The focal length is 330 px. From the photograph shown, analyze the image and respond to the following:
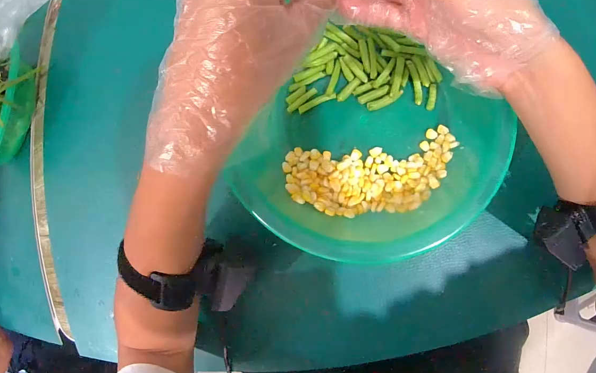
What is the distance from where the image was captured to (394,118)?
292 mm

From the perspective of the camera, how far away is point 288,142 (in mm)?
300

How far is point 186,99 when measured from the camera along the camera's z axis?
0.492 ft

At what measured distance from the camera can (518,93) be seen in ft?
0.536

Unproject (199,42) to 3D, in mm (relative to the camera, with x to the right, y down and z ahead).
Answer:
(-47, -66, 137)

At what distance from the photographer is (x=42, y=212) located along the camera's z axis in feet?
1.256

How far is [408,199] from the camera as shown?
0.271 metres

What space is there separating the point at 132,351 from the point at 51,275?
26.7cm

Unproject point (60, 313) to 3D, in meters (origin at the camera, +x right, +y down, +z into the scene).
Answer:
(-0.370, 0.199, 0.376)

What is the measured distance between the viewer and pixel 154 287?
0.690 feet

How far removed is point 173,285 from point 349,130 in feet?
0.670

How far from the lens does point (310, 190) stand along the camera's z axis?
0.937 feet

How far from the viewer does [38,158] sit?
38.1cm

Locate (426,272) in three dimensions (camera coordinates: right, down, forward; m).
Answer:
(0.121, 0.083, 0.286)
